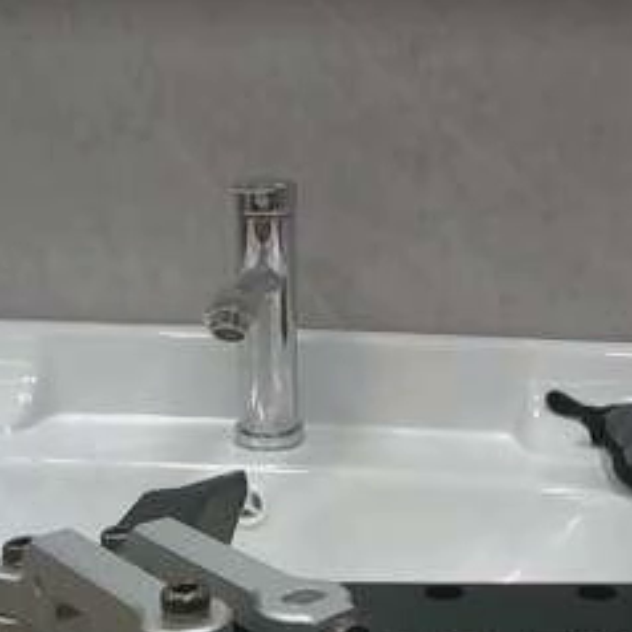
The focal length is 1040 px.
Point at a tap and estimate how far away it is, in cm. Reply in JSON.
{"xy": [253, 312], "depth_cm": 64.7}
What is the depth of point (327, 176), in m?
0.801
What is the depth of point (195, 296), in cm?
81.7
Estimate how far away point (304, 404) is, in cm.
78.9
